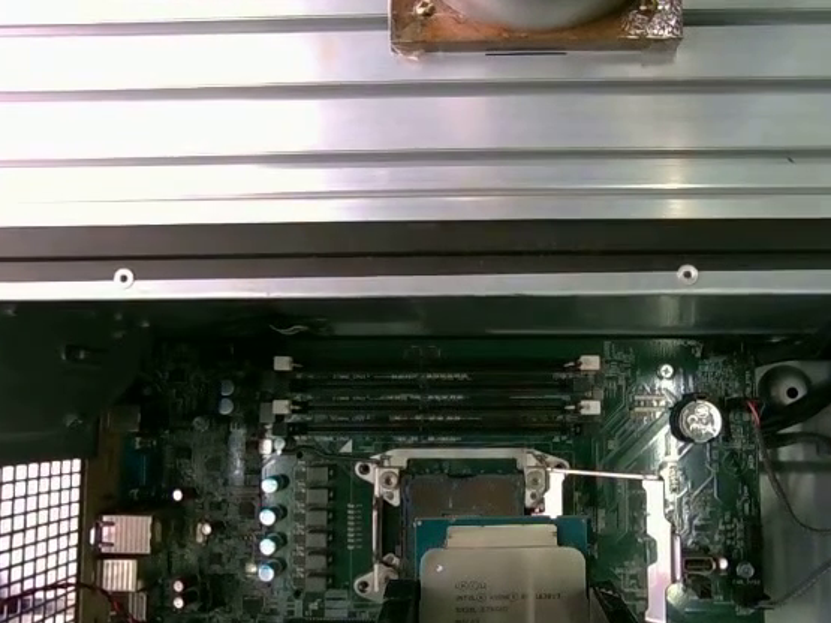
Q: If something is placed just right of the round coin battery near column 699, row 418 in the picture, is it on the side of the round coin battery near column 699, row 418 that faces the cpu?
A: No.
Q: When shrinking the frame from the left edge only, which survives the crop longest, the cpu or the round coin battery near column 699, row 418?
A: The round coin battery.
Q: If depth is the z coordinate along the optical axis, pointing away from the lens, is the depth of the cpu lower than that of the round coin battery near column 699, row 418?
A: Yes.
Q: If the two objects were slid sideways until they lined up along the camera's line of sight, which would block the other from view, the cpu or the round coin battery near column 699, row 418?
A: The cpu.
